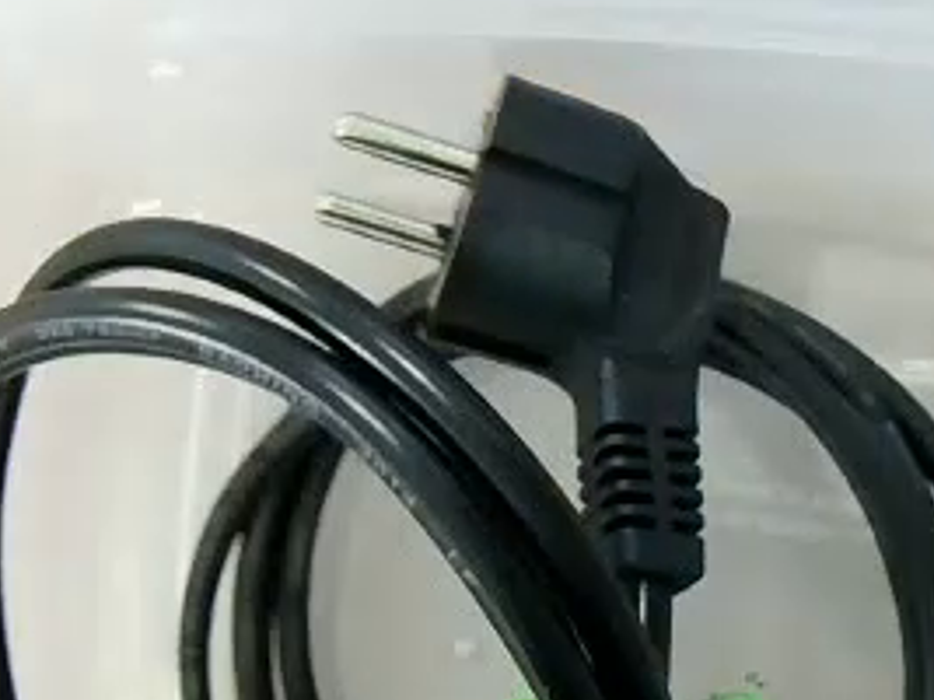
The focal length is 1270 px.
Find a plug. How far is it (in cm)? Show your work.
Pixel: (575, 253)
Edges: (507, 360), (705, 193)
Apparent span = √((705 - 507)² + (360 - 193)²) = 259 px
True span ≈ 3.4 cm
Distance = focal length · true span / apparent span = 1270 · 3.4 / 259 = 16.7 cm
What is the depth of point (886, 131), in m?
0.187
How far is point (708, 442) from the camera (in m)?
0.221
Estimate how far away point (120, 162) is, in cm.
22.2
